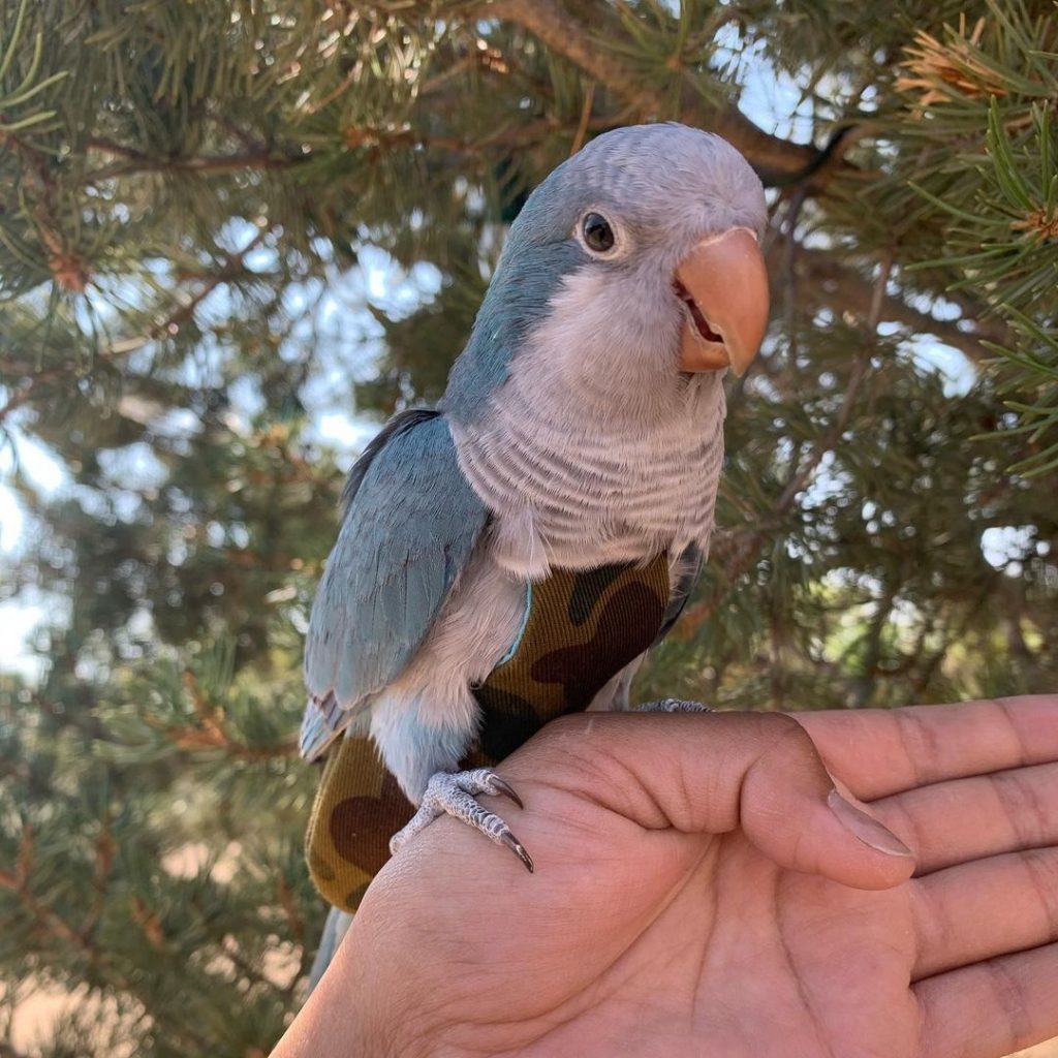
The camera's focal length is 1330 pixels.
Question: How much is the distance from the camo fabric harness at pixel <509, 703> to the quaker parrot at pixel <539, 483>? In mm, please. Leave out the unit.
Answer: 43

